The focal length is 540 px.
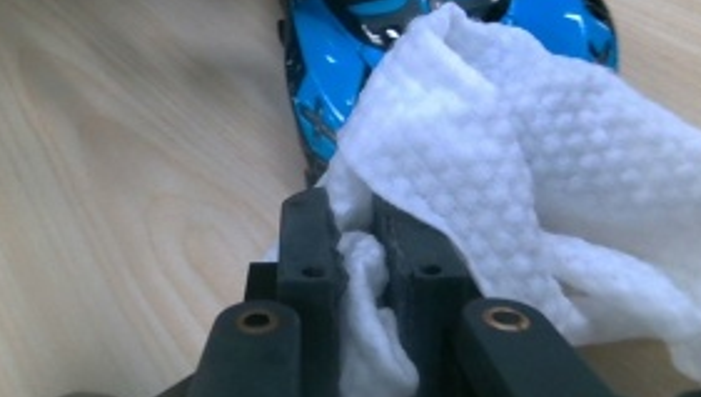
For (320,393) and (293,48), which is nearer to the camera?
(320,393)

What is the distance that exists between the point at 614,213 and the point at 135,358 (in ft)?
0.312

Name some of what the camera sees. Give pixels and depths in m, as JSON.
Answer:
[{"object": "crumpled white wipe", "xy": [550, 166], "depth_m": 0.083}]

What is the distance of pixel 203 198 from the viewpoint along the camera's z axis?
0.426 ft

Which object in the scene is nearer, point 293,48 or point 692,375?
point 692,375

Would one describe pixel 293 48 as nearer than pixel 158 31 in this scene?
Yes

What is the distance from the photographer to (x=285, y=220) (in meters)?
0.083

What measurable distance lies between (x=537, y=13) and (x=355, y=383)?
84 mm

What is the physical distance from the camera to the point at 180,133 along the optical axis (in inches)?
5.54

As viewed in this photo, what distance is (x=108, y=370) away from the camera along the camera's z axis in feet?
0.365

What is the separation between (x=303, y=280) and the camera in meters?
0.067

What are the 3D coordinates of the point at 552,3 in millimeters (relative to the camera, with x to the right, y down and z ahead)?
(41, -39, 114)

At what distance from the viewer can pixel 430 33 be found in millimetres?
85

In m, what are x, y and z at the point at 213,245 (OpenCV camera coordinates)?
(-0.032, 0.011, 0.123)

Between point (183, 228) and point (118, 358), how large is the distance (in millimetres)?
32

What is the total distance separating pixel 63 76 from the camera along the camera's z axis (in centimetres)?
15.8

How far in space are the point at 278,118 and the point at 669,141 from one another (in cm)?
8.7

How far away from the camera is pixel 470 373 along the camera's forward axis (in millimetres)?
62
